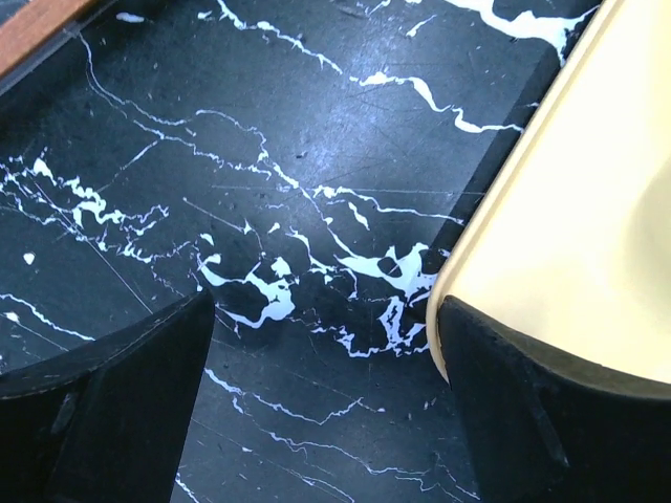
Q1. How much distance lies between point [95, 353] and point [545, 444], point to point? I need it in inches.
A1. 3.7 inches

Q2. dist point [332, 343] to point [502, 294]? I need it in inches.
A2. 2.6 inches

Q3. Which lies at the greater depth: point [565, 134] or point [95, 353]?
A3. point [565, 134]

Q4. Tell me how far into the scene point [545, 444] sits, measured from the camera. I need it in inches.
A4. 3.0 inches

Q5. Tell me the distance between the camera and point [137, 289]. I need it in inches.
A5. 6.5 inches

Q6. Depth reading at point [154, 198]? I need it in inches.
A6. 6.2 inches

